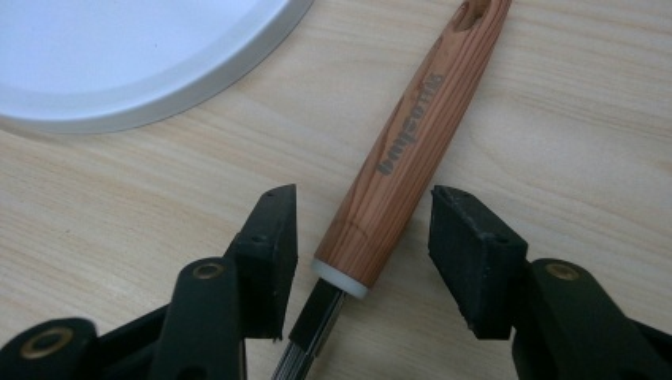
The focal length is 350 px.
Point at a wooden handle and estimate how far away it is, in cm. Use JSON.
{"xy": [401, 162], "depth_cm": 10.4}
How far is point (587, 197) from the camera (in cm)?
11.5
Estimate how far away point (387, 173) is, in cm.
10.4
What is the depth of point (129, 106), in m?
0.13
